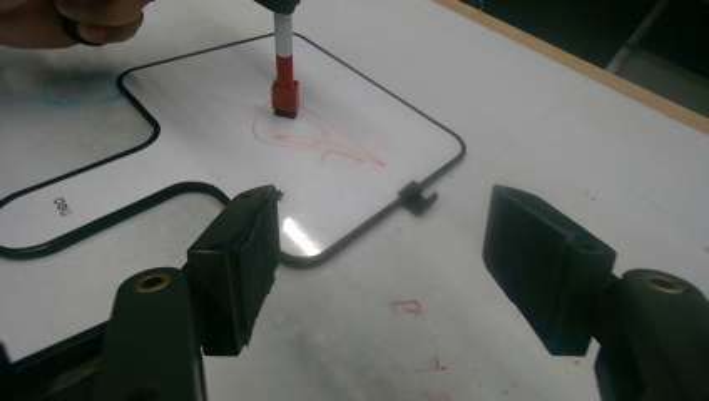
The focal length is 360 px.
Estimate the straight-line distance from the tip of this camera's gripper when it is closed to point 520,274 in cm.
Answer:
4.3

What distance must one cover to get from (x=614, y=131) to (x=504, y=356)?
25.0 cm

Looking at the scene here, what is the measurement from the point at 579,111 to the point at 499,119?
9.1 centimetres

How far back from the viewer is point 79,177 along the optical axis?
0.612 feet

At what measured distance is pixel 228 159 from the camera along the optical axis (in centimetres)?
21.1

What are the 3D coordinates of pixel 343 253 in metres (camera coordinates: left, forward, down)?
(0.005, 0.185, 0.027)

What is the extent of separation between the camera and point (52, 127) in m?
0.212

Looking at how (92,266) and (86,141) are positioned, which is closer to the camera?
(92,266)

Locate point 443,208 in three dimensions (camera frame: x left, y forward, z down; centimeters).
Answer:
(-5.4, 21.7, 0.5)

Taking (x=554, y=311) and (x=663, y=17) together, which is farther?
(x=663, y=17)

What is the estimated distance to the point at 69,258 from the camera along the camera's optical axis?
161mm

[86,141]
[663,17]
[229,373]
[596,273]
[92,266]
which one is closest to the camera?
[596,273]

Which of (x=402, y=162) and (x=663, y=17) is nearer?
(x=402, y=162)

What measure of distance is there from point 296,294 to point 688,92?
168.5 cm

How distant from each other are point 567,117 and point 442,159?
0.497ft

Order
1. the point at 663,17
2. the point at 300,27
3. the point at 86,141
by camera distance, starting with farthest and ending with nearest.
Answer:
the point at 663,17, the point at 300,27, the point at 86,141

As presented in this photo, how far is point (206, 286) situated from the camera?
70 mm

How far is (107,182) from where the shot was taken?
18.7 centimetres

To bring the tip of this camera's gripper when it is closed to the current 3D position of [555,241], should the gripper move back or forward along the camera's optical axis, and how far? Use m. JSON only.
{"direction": "back", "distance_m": 0.039}

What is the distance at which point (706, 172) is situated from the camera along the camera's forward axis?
286mm

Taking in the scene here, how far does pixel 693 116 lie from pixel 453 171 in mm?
337

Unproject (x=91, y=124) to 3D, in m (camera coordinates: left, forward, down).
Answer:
(0.160, 0.219, -0.046)

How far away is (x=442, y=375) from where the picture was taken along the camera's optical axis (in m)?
0.152

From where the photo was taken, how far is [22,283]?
5.95 inches

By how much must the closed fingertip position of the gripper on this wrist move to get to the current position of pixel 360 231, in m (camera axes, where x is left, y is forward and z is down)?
(0.005, 0.080, 0.010)

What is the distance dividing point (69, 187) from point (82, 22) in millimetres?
97

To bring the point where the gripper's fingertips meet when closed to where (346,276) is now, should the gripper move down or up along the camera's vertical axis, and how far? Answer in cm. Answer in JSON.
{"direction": "down", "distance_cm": 3.1}
